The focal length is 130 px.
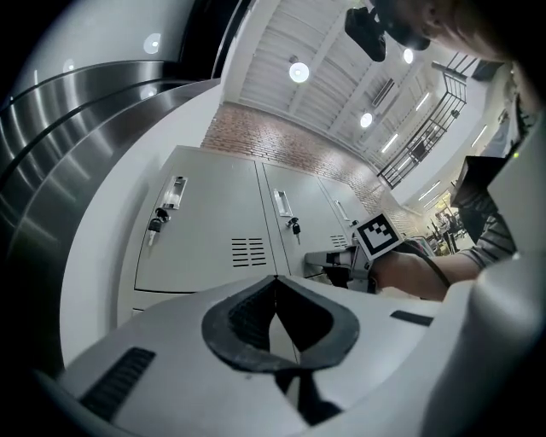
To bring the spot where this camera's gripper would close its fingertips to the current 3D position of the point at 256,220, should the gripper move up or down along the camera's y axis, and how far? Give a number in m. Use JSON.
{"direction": "up", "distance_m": 0.044}

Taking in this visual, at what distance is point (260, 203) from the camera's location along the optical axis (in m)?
0.341

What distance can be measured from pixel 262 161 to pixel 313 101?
4.389 meters

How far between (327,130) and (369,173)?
6.805ft

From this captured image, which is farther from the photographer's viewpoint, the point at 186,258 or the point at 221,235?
the point at 221,235

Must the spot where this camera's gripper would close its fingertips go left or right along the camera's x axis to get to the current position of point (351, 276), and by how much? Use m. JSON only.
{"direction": "right", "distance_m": 0.130}

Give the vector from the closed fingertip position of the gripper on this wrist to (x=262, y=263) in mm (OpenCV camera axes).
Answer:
(-31, 40, 137)

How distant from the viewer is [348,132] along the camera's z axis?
3.856m

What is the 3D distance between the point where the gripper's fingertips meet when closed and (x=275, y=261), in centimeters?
15.6

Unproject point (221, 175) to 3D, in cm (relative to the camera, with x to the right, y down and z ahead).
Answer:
(-15.1, -11.8, 34.6)

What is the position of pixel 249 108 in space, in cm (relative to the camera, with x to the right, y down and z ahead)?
(-60.3, -264.9, 259.5)

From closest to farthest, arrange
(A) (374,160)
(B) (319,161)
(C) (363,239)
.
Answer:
(C) (363,239)
(B) (319,161)
(A) (374,160)

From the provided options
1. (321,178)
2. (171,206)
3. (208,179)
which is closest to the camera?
(171,206)

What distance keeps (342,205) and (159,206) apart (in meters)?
0.632

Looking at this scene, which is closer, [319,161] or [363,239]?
[363,239]

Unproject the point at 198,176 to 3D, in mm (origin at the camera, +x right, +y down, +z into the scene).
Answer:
(-204, -109, 310)

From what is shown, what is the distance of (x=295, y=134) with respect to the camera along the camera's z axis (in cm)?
248.1

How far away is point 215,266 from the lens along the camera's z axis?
207 millimetres

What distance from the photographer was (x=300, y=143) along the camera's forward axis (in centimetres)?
219.5

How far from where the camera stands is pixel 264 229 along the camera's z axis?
298mm

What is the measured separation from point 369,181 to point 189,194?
3.904 meters

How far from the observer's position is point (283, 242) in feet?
0.973

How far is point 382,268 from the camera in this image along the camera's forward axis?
169mm

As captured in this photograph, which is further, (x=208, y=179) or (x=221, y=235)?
(x=208, y=179)

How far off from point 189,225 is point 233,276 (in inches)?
5.17

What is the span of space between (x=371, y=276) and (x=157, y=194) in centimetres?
46.4

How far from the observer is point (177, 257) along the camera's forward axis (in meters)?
0.187
